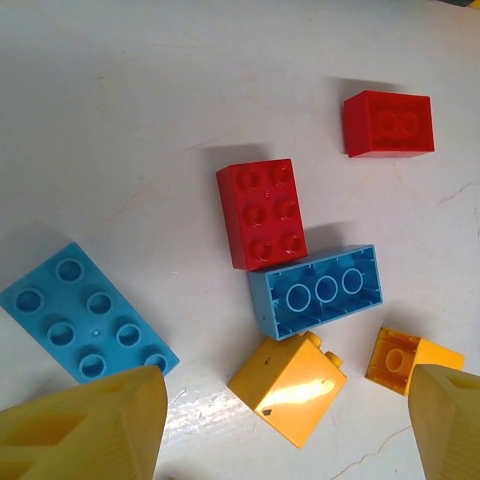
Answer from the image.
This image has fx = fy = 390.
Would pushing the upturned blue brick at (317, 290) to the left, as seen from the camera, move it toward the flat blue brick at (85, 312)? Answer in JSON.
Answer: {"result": "yes"}
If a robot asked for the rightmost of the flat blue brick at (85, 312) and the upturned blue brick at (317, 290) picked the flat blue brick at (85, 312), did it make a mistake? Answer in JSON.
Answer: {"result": "yes"}
